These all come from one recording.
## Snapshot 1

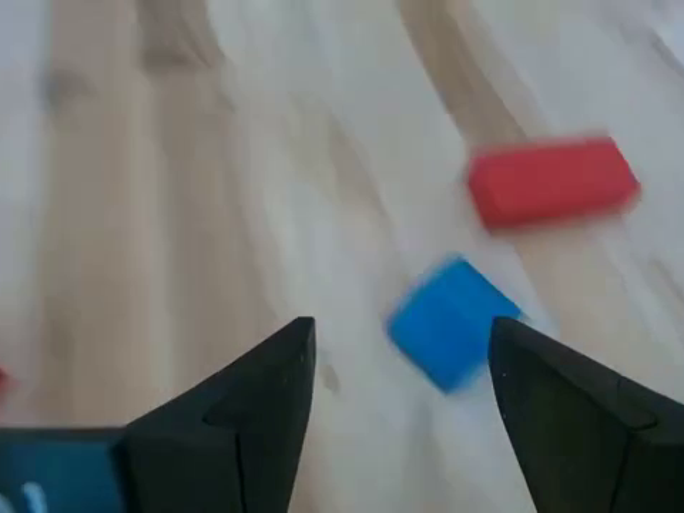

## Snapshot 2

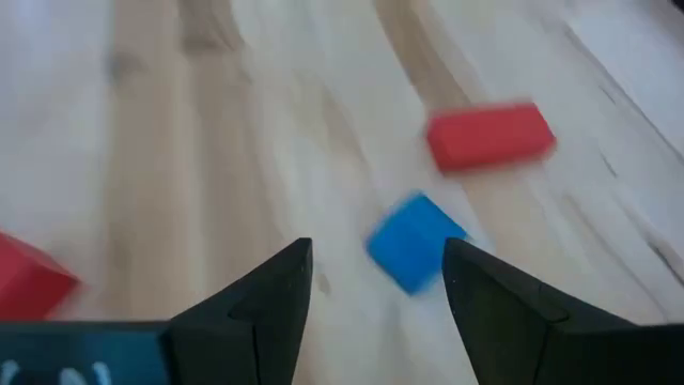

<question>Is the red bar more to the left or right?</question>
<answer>Right</answer>
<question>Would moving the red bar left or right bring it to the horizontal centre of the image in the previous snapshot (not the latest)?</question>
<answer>Left</answer>
